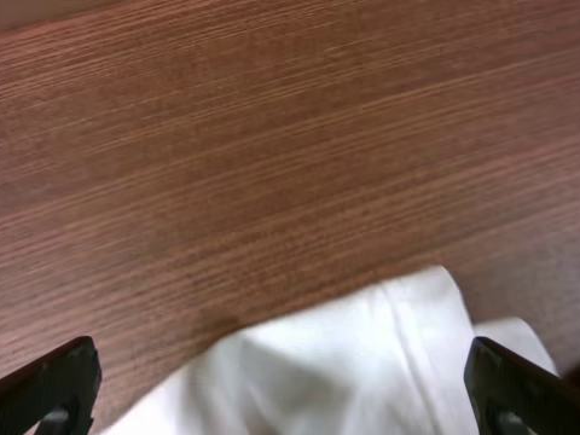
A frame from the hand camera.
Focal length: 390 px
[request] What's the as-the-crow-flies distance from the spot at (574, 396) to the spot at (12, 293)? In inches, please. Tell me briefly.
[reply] Straight-line distance, the spot at (574, 396) to the spot at (12, 293): 6.9in.
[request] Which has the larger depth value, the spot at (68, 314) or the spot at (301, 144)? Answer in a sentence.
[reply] Of the two, the spot at (68, 314) and the spot at (301, 144), the farther is the spot at (301, 144).
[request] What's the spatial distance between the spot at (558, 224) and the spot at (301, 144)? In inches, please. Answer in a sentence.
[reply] The distance of the spot at (558, 224) from the spot at (301, 144) is about 4.3in.
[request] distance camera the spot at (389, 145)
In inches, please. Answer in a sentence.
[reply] The range from the camera to the spot at (389, 145) is 6.6in.
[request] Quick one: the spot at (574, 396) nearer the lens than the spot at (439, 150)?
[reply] yes
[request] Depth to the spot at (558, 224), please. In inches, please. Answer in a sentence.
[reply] In camera coordinates, the spot at (558, 224) has a depth of 6.1in.
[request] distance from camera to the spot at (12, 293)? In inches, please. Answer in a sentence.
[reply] The spot at (12, 293) sits 5.8in from the camera.
